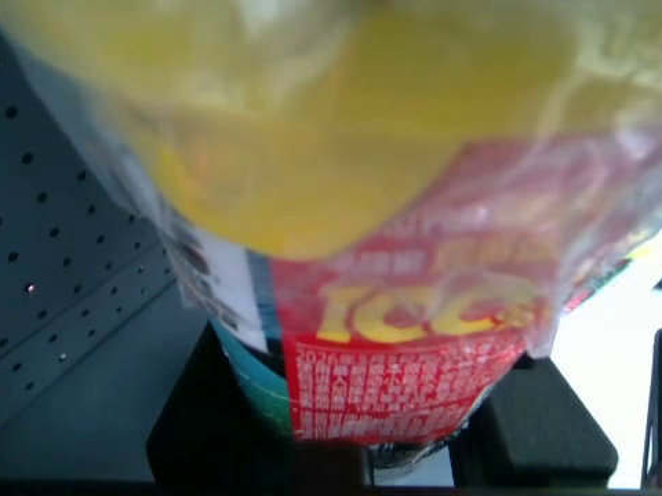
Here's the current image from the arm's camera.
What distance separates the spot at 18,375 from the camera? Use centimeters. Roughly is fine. 29 centimeters.
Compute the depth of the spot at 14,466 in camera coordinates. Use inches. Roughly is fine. 11 inches.
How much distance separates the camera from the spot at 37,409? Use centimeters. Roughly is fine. 31 centimeters.
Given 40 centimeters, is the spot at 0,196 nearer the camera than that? Yes.
